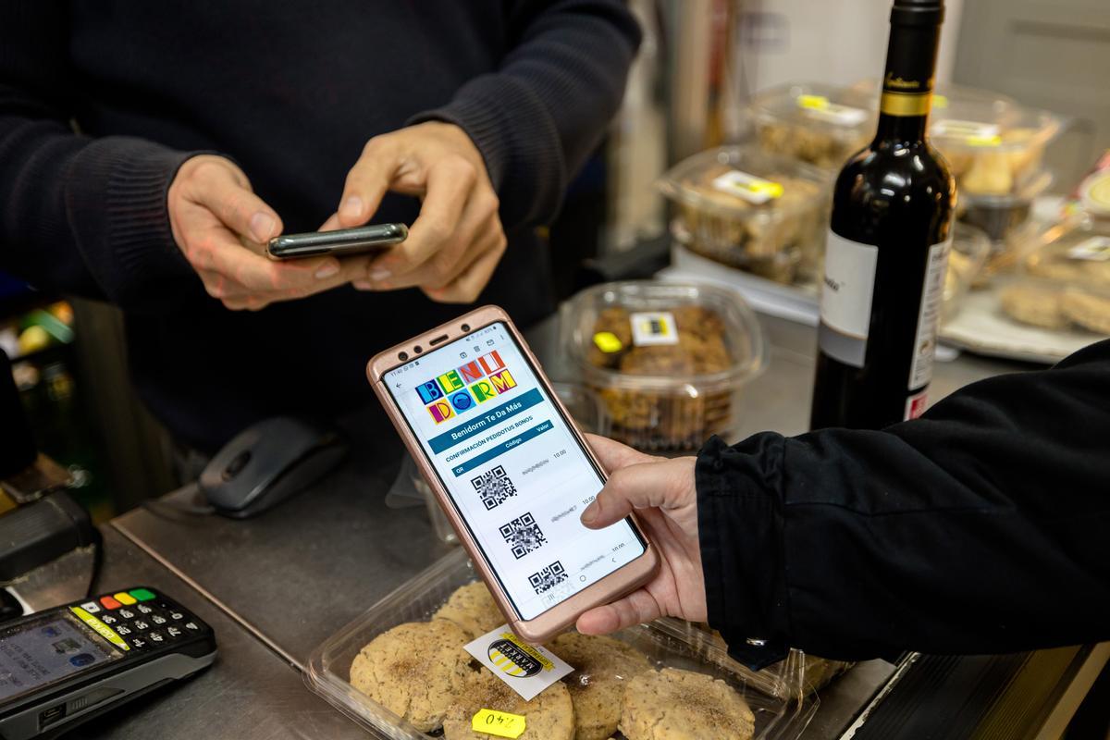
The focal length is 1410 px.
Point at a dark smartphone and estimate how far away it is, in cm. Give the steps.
Location: (338, 242)
Endpoints: (266, 250), (407, 233)
Apparent size = √((407 - 266)² + (250 - 233)²) = 142 px
Actual size ≈ 7.5 cm
Depth = focal length · actual size / apparent size = 1410 · 7.5 / 142 = 74.5 cm
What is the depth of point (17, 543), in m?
0.803
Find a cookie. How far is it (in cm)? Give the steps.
Location: (414, 671)
Endpoints: (353, 685), (470, 657)
Apparent size = √((470 - 353)² + (685 - 657)²) = 120 px
Actual size ≈ 5.9 cm
Depth = focal length · actual size / apparent size = 1410 · 5.9 / 120 = 69.3 cm
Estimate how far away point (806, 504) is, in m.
0.676
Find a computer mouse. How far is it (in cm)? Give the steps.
Location: (268, 465)
Endpoints: (204, 495), (339, 433)
Apparent size = √((339 - 204)² + (495 - 433)²) = 149 px
Actual size ≈ 9.2 cm
Depth = focal length · actual size / apparent size = 1410 · 9.2 / 149 = 87.1 cm
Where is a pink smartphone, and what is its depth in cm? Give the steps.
Location: (510, 469)
Endpoints: (426, 333), (589, 606)
Apparent size = √((589 - 426)² + (606 - 333)²) = 318 px
Actual size ≈ 16.4 cm
Depth = focal length · actual size / apparent size = 1410 · 16.4 / 318 = 72.7 cm
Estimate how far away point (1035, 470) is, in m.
0.647
